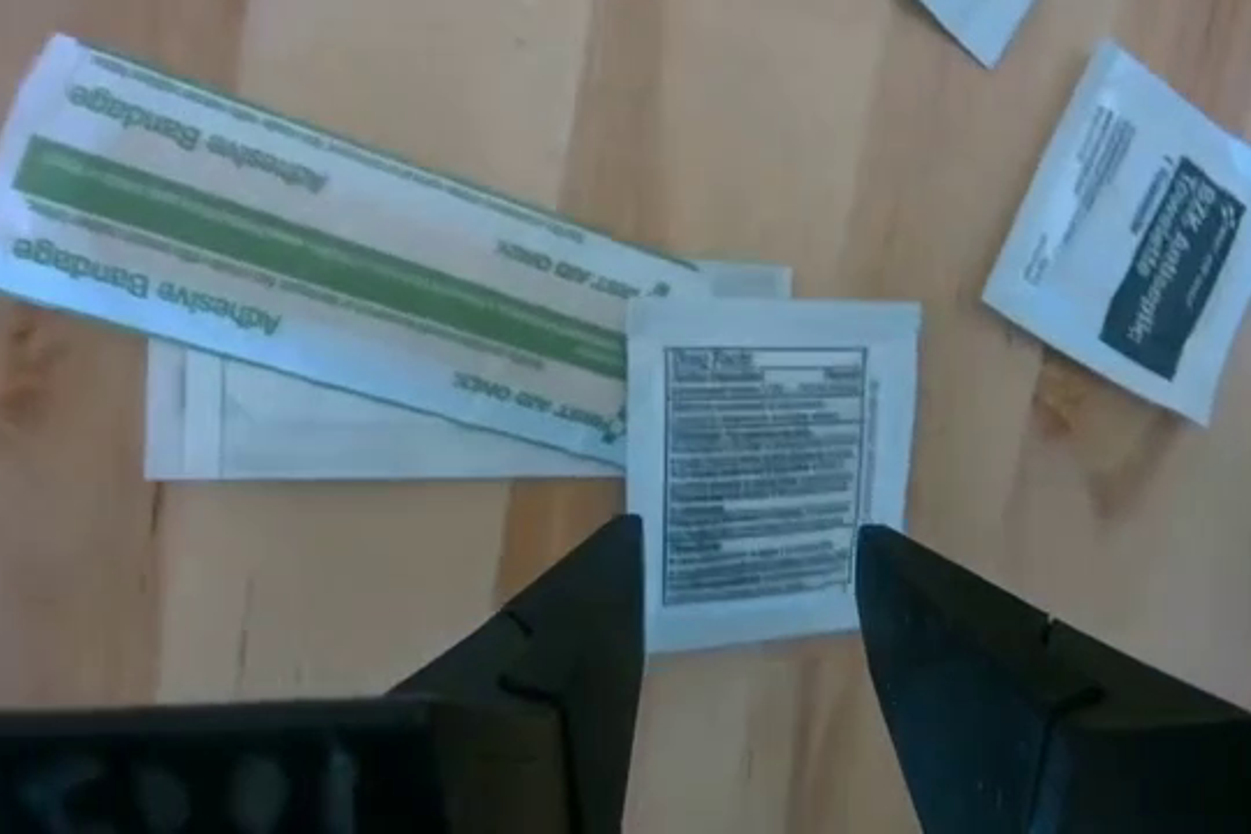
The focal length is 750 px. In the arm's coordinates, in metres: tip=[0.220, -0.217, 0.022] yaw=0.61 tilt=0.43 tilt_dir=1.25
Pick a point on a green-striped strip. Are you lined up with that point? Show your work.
Green-striped strip: at (66, 174)
Going straight down, the gripper lands at: (725, 532)
Error right in the picture ≈ -0.087 m
Error up in the picture ≈ 0.052 m
Picture right, in the arm's axes = (cos(yaw), sin(yaw)) = (cos(0.61), sin(0.61)) = (0.820, 0.573)
Picture up, in the arm's axes = (-sin(yaw), cos(yaw)) = (-0.573, 0.820)
Move = error right * picture right + error up * picture up = -0.087 * (0.820, 0.573) + 0.052 * (-0.573, 0.820) = (-0.101, -0.007) m
Target = tip + move = (0.220, -0.217) + (-0.101, -0.007) = (0.119, -0.224) m
Distance to move = sqrt((-0.101)^2 + (-0.007)^2) = 0.101 m
Lined up (within 0.02 m)? 0.101 >= 0.02, so no
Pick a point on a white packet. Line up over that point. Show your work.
White packet: at (1161, 207)
Going straight down, the gripper lands at: (725, 532)
Error right in the picture ≈ 0.083 m
Error up in the picture ≈ 0.056 m
Picture right, in the arm's axes = (cos(yaw), sin(yaw)) = (cos(0.61), sin(0.61)) = (0.820, 0.573)
Picture up, in the arm's axes = (-sin(yaw), cos(yaw)) = (-0.573, 0.820)
Move = error right * picture right + error up * picture up = 0.083 * (0.820, 0.573) + 0.056 * (-0.573, 0.820) = (0.036, 0.093) m
Target = tip + move = (0.220, -0.217) + (0.036, 0.093) = (0.256, -0.124) m
Distance to move = sqrt(0.036^2 + 0.093^2) = 0.100 m
Lined up already (within 0.02 m)? 0.100 >= 0.02, so no
